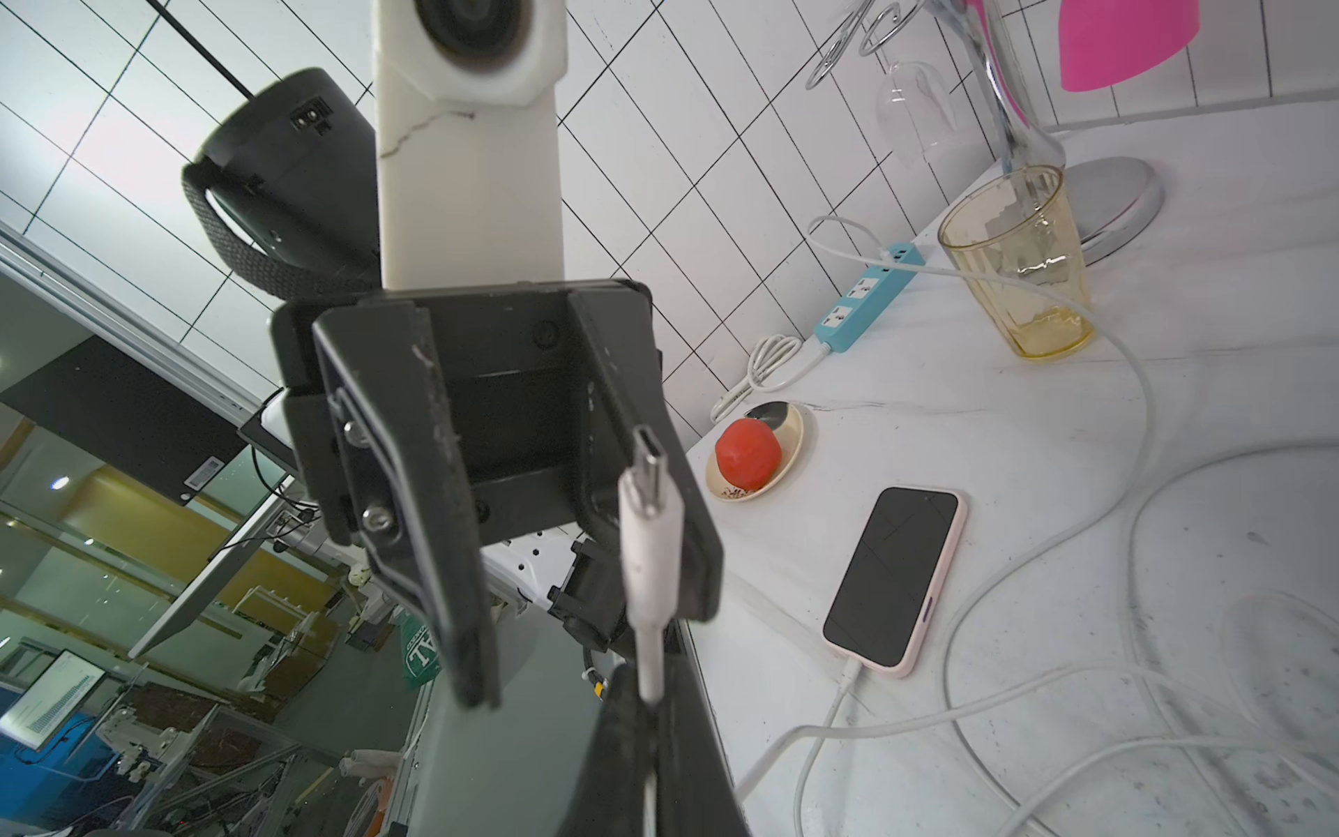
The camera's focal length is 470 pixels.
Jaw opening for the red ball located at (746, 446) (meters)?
0.076 m.

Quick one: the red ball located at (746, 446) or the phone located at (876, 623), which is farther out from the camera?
The red ball.

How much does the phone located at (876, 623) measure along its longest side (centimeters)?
14.7 cm.

